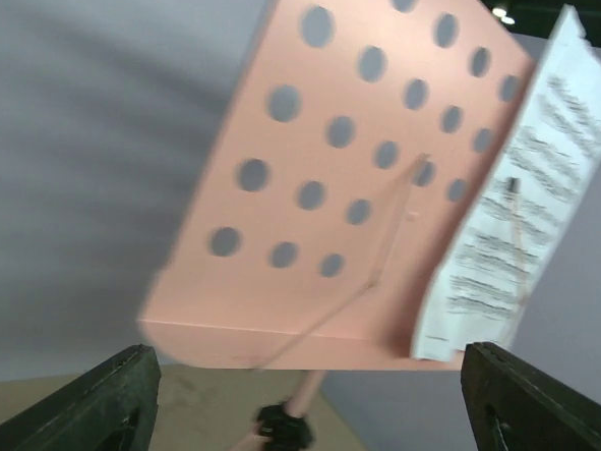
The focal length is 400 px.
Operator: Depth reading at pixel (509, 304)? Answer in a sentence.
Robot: Seen from the camera, pixel (509, 304) lies at a depth of 0.427 metres.
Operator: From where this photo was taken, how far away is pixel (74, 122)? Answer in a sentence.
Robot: Relative to the camera, pixel (74, 122) sits at a depth of 0.520 metres.
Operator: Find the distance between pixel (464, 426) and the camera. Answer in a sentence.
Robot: The depth at pixel (464, 426) is 0.806 metres.
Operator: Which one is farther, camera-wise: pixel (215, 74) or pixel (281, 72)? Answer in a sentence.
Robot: As for pixel (215, 74) and pixel (281, 72), the farther away is pixel (215, 74).
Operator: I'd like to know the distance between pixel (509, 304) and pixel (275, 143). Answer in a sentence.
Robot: A straight line from pixel (509, 304) to pixel (275, 143) would be 0.342 metres long.
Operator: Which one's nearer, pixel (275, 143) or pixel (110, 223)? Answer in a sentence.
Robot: Of pixel (275, 143) and pixel (110, 223), the camera is closer to pixel (275, 143).
